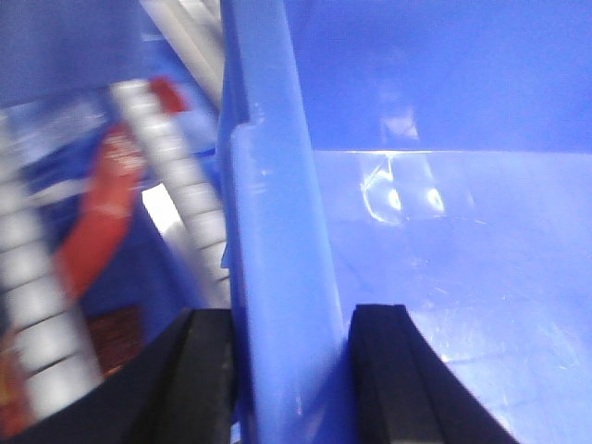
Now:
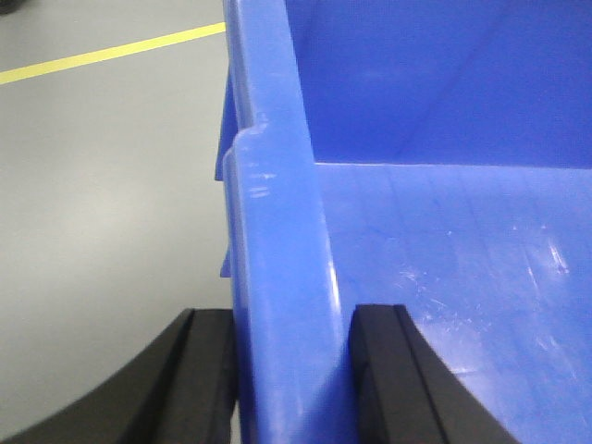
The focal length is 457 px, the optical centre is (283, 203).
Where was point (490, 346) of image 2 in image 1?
[493, 330]
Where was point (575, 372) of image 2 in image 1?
[578, 356]
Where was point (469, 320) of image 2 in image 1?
[472, 304]
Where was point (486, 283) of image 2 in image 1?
[490, 266]
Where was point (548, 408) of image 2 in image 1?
[549, 392]
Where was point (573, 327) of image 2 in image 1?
[577, 311]
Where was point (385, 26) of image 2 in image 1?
out of view
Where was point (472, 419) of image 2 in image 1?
on the gripper
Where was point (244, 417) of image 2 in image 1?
on the gripper
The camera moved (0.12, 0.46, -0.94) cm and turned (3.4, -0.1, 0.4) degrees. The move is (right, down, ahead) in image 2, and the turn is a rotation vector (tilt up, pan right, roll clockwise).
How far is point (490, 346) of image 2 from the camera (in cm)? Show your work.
Same point in image 1: (493, 330)
Lens distortion: small
Without the rotation = (493, 330) rotated by (-3.4, 0.1, -0.4) degrees = (499, 358)
Disparity in y = 358 − 346 = 12 px
Pixels from centre = 358 − 203 = 155 px
Depth = (focal length × move down − pixels from centre × move ahead) / disparity = (457 × 0.46 − 155 × (-0.94)) / 12 = (210.22 − (-145.7)) / 12 = 355.92 / 12 = 29.7 cm
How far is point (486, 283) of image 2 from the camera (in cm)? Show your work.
Same point in image 1: (490, 266)
Lens distortion: small
Without the rotation = (490, 266) rotated by (-3.4, 0.1, -0.4) degrees = (494, 292)
Disparity in y = 292 − 283 = 9 px, too small to triangulate
Depth by eye ≈ 31.3 cm
